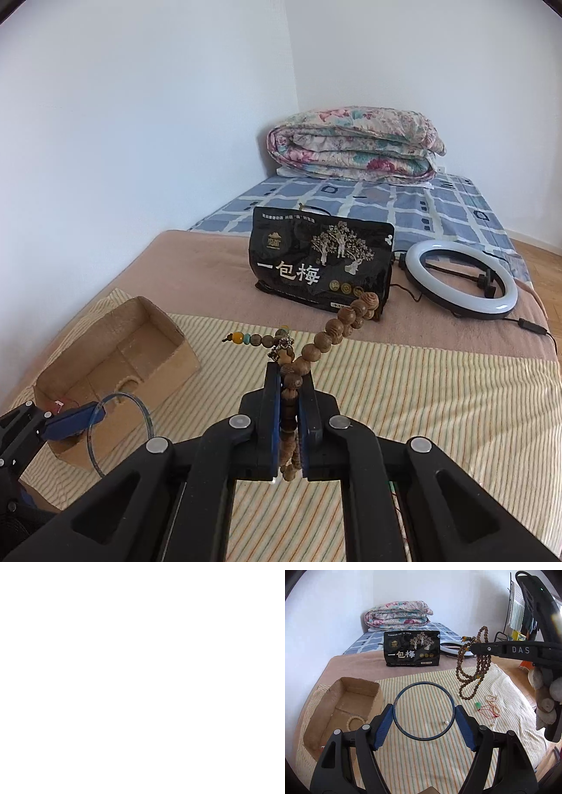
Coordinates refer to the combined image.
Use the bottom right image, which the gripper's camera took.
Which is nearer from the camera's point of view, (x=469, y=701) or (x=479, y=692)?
(x=469, y=701)

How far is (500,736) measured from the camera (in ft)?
0.195

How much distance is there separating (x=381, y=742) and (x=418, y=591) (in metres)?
1.738

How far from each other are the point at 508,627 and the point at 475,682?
200.3 cm

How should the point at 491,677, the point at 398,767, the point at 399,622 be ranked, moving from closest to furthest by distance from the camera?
the point at 398,767 → the point at 491,677 → the point at 399,622

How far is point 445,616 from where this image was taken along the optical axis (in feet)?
4.885

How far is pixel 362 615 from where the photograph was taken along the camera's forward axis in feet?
2.917

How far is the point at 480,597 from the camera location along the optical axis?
4.166 feet

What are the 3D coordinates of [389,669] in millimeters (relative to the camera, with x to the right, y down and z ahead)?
(-145, -38, 434)

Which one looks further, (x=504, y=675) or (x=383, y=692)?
(x=504, y=675)

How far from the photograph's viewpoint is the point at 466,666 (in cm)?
48.2

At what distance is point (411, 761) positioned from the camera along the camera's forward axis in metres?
0.177

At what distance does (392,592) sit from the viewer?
1.110 meters

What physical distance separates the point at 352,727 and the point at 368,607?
141.3 cm

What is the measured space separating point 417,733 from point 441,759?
8.7 cm

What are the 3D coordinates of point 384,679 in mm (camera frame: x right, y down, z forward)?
(-142, 3, 375)

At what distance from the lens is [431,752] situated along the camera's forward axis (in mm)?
195
